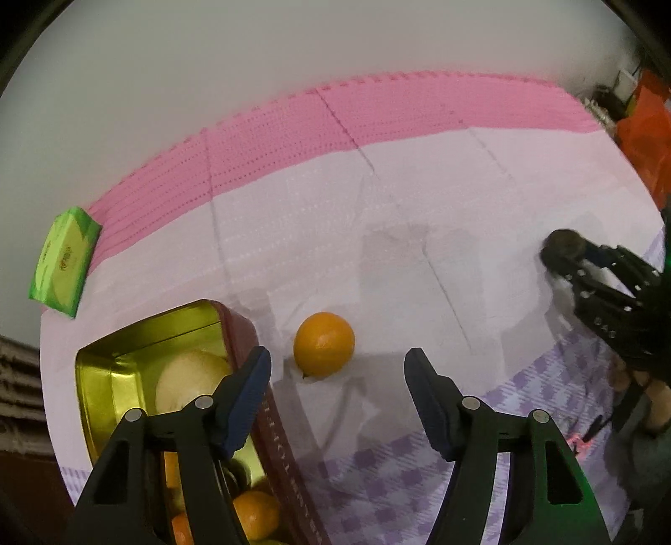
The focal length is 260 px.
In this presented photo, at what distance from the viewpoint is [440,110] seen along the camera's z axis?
10.18 inches

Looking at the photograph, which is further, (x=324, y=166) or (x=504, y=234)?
(x=324, y=166)

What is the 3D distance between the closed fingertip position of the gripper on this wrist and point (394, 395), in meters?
0.06

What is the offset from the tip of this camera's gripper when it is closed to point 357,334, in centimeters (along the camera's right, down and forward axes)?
(1.5, -0.1, 4.1)

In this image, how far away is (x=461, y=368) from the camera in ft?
0.51

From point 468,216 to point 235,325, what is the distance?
0.20 metres

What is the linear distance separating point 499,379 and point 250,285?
0.20m

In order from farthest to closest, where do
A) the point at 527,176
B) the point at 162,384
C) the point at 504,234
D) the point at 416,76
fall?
the point at 416,76, the point at 527,176, the point at 504,234, the point at 162,384

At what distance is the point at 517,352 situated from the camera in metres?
0.15

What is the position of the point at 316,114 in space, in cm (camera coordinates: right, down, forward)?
(-2.4, -20.8, 26.5)

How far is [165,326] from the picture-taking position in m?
0.16

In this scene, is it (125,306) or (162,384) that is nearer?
(162,384)

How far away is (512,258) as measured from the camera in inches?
7.16

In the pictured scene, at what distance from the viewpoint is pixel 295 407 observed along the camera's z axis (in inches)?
6.20

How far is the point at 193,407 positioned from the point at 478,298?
7.42 inches

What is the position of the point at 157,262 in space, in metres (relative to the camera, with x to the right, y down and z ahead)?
(-0.176, -0.022, 0.210)

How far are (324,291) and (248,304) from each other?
0.191 feet

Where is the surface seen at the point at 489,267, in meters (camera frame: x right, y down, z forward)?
(0.123, -0.014, 0.181)

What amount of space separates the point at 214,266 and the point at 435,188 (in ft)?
0.68

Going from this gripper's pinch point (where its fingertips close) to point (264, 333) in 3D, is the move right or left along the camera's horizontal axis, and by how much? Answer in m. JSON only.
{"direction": "left", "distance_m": 0.051}

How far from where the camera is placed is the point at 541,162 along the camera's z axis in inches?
8.77

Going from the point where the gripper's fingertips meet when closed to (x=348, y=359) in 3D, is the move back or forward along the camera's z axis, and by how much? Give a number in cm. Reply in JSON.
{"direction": "forward", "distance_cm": 2.5}

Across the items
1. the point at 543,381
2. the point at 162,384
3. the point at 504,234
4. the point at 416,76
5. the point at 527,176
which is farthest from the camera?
the point at 416,76

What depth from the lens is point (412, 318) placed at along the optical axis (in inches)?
6.79

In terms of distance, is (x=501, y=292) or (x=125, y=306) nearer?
(x=501, y=292)

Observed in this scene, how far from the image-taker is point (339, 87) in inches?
11.16

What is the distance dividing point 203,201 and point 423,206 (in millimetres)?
213
